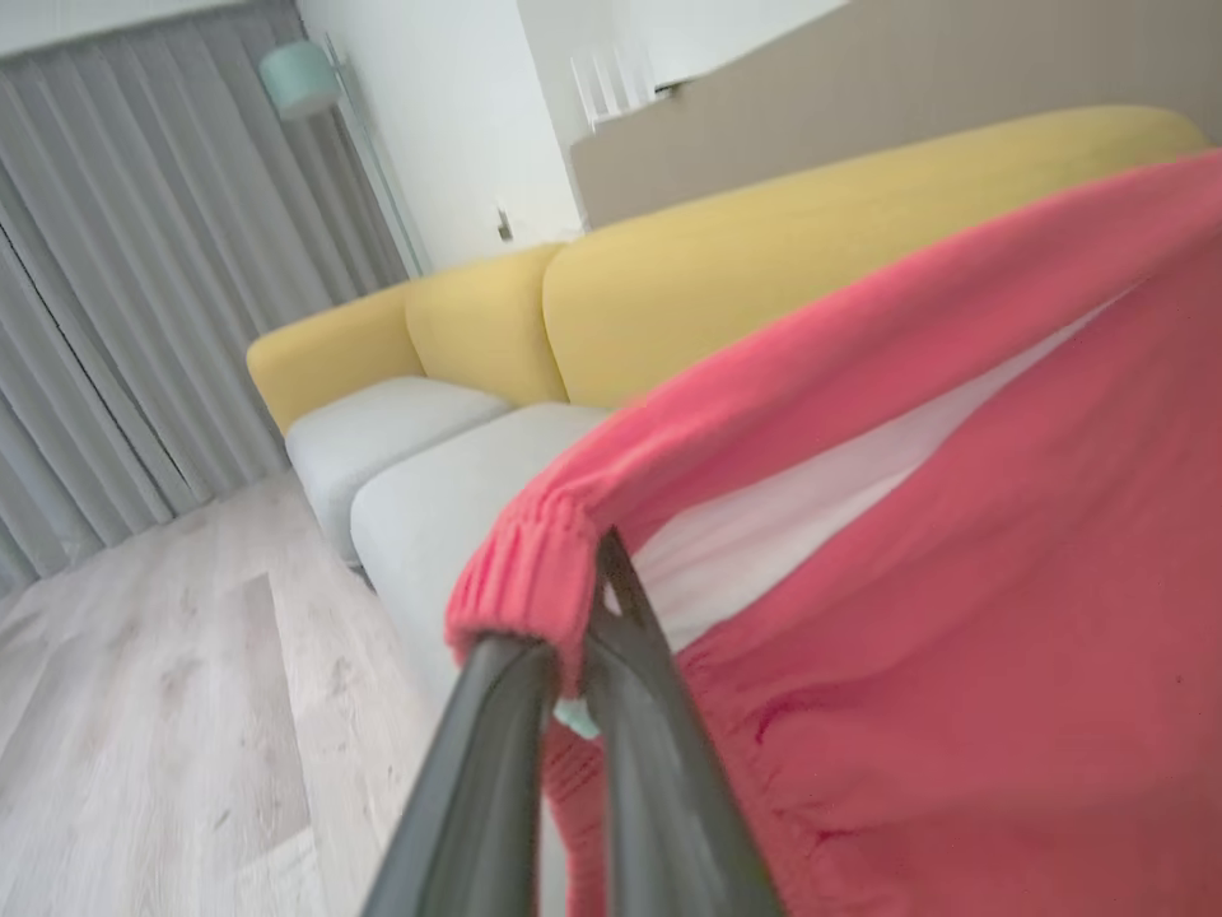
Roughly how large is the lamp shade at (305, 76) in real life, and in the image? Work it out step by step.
True span ≈ 27.9 cm
Endpoints: (269, 95), (330, 64)
Span in pixels = √((330 − 269)² + (95 − 64)²) = 68 px
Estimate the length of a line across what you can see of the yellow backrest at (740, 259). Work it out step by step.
True span ≈ 101.2 cm
Endpoints: (551, 342), (1085, 108)
Span in pixels = √((1085 − 551)² + (342 − 108)²) = 583 px
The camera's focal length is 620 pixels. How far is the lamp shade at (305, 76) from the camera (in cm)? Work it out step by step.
Depth = focal length × true span / span in pixels = 620 × 27.9 / 68 = 254.4 cm
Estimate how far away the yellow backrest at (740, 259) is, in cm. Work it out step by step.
Depth = focal length × true span / span in pixels = 620 × 101.2 / 583 = 107.6 cm
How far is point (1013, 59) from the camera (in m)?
0.74
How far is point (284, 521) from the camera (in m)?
2.43
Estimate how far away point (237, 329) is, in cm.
300.1
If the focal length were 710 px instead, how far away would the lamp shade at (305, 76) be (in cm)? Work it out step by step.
Depth = focal length × true span / span in pixels = 710 × 27.9 / 68 = 291.3 cm
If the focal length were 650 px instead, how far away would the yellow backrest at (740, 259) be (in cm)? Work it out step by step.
Depth = focal length × true span / span in pixels = 650 × 101.2 / 583 = 112.8 cm
